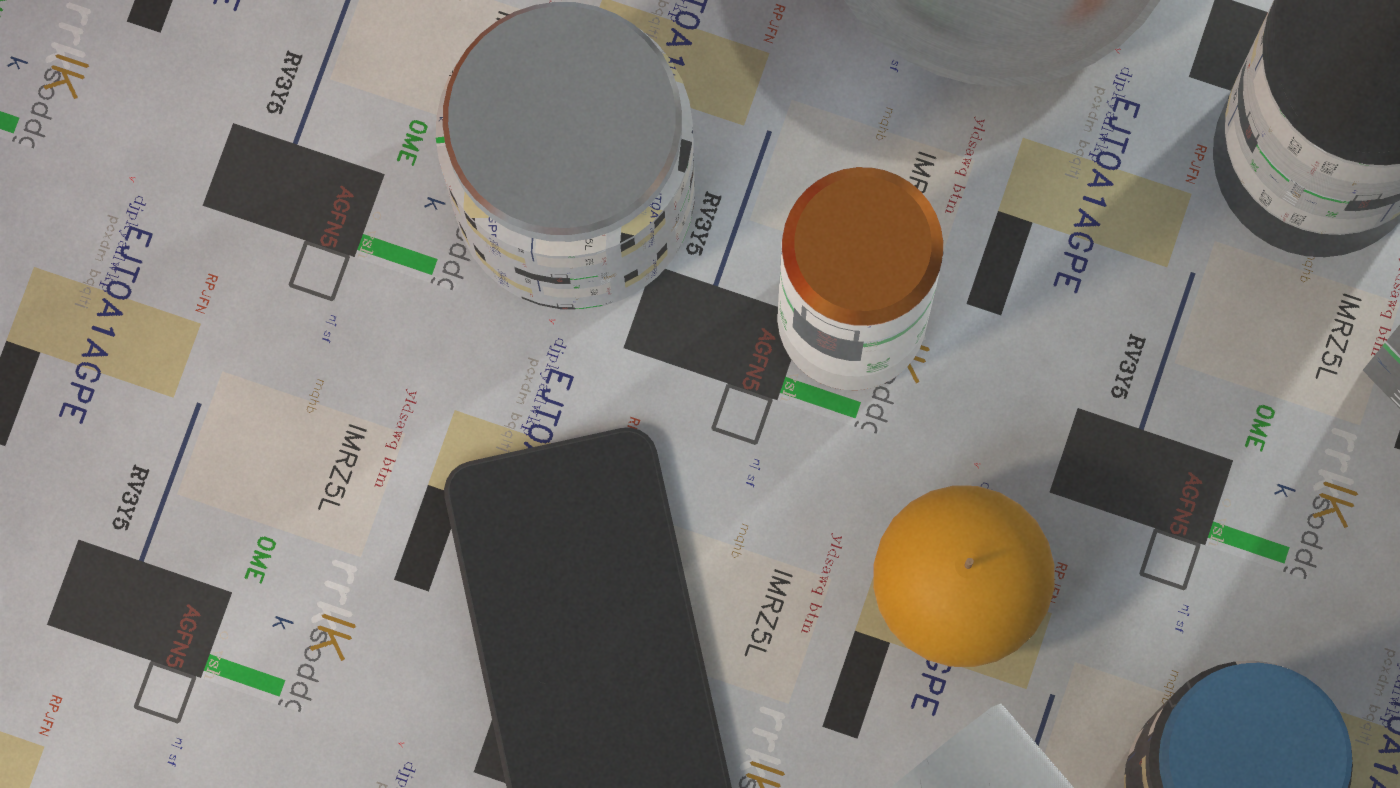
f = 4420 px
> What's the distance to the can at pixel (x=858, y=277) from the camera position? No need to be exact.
1.4 meters
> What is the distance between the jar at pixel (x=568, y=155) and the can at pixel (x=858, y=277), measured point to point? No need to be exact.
0.1 meters
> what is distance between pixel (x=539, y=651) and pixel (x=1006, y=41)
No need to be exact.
0.3 meters
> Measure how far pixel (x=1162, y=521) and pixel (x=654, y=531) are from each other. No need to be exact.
0.2 meters
